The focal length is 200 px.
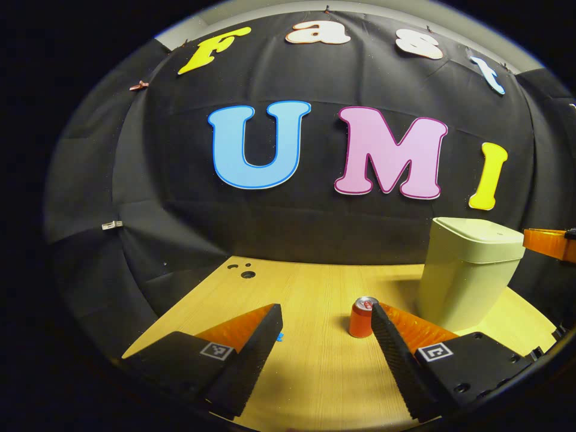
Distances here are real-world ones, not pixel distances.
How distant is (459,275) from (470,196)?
414 mm

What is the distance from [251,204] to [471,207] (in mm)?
758

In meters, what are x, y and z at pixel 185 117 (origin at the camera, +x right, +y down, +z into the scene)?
(-0.402, -0.408, 0.553)

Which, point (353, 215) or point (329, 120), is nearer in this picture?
point (329, 120)

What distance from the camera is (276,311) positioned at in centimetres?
13.9

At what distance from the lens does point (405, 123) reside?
440 mm

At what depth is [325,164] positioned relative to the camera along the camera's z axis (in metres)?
0.54

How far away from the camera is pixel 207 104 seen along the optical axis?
0.53 meters

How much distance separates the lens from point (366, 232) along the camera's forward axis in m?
0.60

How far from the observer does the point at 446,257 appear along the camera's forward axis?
0.27 meters

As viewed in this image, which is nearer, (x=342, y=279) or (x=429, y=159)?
(x=429, y=159)

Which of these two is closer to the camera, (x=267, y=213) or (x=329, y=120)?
(x=329, y=120)

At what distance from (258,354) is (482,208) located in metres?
0.76

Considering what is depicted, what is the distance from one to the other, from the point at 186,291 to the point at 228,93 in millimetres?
895

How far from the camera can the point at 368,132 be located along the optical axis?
18.78 inches

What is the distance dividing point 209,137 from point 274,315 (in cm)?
63.7

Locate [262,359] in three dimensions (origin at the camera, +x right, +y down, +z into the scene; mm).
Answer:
(-23, 105, 92)

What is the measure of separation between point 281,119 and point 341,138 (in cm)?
19.3

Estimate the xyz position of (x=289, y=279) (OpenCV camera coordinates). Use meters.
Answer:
(-0.001, 0.243, 0.623)

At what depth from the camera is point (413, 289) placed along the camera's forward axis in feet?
1.56

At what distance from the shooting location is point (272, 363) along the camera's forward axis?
0.28 meters
